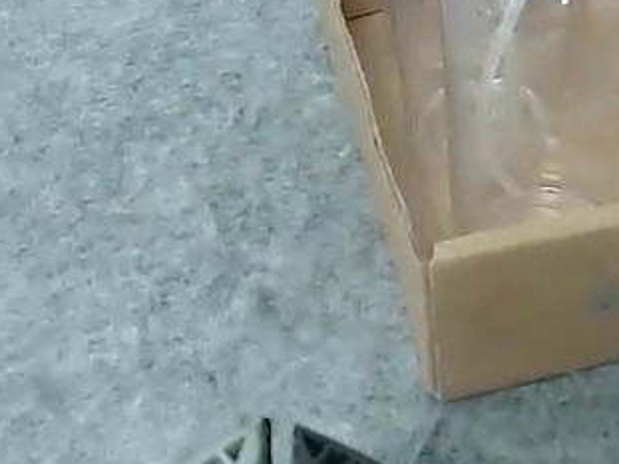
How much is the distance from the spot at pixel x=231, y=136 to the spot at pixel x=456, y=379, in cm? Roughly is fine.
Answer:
10 cm
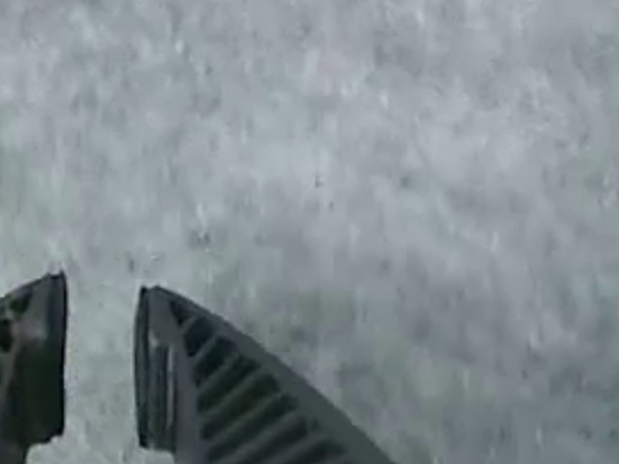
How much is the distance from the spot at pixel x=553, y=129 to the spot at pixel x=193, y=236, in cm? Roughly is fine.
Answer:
7 cm
